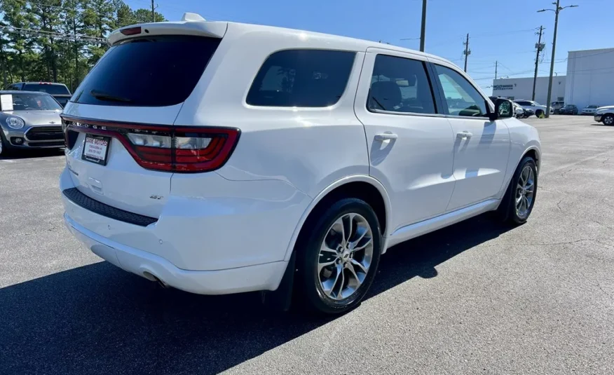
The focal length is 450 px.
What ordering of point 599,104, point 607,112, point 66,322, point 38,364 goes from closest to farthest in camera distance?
1. point 38,364
2. point 66,322
3. point 607,112
4. point 599,104

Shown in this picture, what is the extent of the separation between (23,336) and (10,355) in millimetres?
217

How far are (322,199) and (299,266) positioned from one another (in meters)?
0.44

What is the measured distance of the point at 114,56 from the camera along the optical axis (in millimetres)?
2928

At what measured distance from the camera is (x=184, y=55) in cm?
252

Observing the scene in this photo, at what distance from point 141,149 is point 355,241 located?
1.56 metres

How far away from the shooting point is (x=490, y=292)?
3.54 meters

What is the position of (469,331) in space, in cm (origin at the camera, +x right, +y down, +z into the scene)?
(107, 95, 294)

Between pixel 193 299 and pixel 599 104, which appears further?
pixel 599 104

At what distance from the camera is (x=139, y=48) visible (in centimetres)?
275

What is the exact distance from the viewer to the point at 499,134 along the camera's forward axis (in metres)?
4.54

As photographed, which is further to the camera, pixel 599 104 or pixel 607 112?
pixel 599 104

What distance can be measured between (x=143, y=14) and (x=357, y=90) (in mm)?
66287

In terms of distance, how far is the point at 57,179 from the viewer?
7.85 m

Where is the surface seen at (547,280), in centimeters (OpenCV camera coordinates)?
(204, 79, 379)

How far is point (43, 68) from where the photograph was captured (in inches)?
2046

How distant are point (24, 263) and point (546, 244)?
510 centimetres

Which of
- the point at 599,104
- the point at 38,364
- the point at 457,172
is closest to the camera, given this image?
the point at 38,364

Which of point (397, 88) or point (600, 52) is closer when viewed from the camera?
point (397, 88)

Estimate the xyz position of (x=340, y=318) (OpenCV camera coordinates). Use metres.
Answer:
(0.23, 0.91, 3.11)

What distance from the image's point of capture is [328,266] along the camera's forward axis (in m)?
3.02

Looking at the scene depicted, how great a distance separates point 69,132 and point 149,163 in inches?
42.0

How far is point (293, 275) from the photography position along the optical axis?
110 inches
